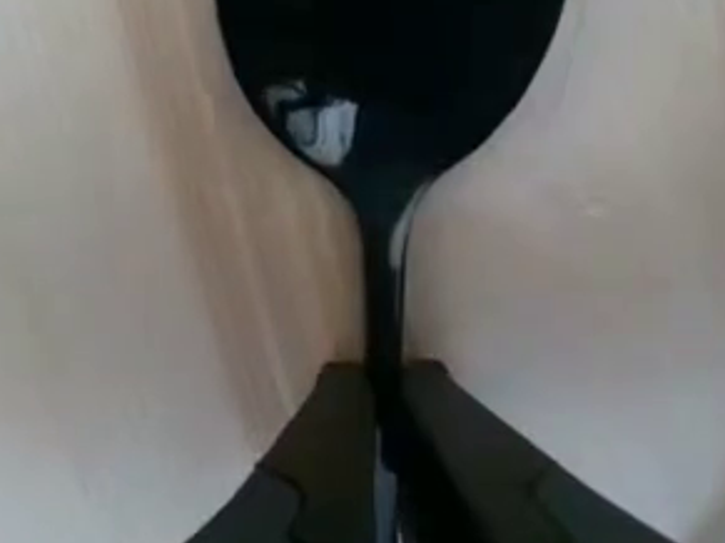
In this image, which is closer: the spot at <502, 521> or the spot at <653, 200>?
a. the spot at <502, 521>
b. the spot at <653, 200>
a.
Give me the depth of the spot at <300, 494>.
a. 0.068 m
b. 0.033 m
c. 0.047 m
a.
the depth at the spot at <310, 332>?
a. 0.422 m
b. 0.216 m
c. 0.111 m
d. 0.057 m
c.
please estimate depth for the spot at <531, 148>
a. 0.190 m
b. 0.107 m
b.
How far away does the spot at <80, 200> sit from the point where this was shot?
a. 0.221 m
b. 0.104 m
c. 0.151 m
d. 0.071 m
b.
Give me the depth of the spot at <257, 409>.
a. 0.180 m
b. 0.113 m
b.
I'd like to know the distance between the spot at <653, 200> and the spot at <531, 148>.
0.018 m.
